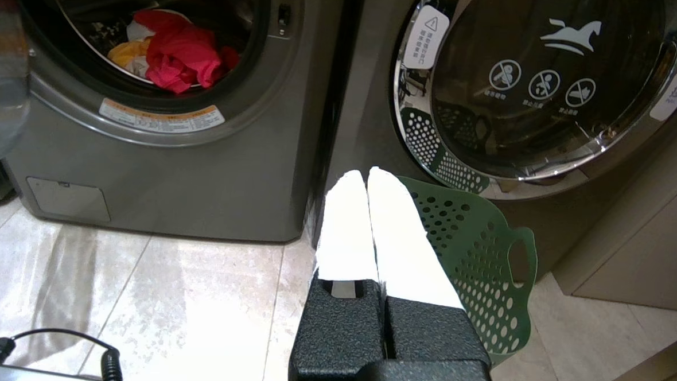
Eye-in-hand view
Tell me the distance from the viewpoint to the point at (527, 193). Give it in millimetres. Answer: 786 millimetres.
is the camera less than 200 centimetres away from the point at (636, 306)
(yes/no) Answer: Yes.
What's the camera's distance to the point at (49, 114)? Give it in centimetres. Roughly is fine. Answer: 70 centimetres.
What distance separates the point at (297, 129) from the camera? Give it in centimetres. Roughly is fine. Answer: 75 centimetres.
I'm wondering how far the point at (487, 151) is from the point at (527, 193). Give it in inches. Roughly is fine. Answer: 5 inches.
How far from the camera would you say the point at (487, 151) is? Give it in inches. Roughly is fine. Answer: 29 inches.
